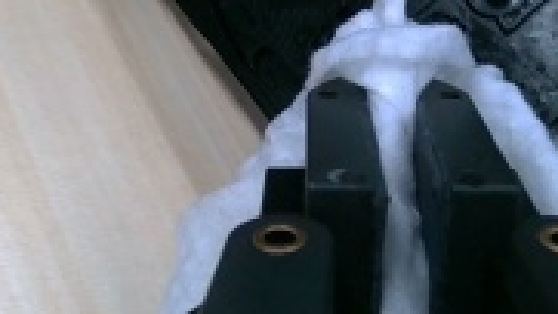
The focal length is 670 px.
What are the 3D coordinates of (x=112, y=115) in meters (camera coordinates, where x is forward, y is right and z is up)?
(0.149, -0.036, 0.009)

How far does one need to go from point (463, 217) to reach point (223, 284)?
0.026 metres

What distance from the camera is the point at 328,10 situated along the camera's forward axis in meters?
0.138

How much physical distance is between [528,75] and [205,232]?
0.052 metres

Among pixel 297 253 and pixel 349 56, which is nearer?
pixel 297 253

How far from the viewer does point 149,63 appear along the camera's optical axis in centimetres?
15.7

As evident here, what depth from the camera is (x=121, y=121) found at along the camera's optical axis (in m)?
0.149

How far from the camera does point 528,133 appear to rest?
89 mm

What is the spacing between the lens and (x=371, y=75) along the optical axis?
3.68 inches

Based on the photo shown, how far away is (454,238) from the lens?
0.234 feet

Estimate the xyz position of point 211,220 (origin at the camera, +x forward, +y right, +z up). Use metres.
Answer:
(0.095, -0.009, -0.009)

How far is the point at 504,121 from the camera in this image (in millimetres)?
90

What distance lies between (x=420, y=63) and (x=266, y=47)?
2.27 inches

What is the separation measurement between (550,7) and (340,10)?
4.8 cm

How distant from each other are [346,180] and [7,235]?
86 mm

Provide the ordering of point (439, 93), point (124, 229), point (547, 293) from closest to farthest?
point (547, 293), point (439, 93), point (124, 229)

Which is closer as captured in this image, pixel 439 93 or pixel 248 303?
pixel 248 303

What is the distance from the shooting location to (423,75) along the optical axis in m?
0.093

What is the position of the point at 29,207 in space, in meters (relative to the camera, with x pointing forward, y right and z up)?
(0.137, -0.049, -0.010)

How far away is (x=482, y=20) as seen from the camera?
0.105 metres

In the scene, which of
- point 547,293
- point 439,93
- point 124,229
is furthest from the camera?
point 124,229

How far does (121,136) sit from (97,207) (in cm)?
1.7
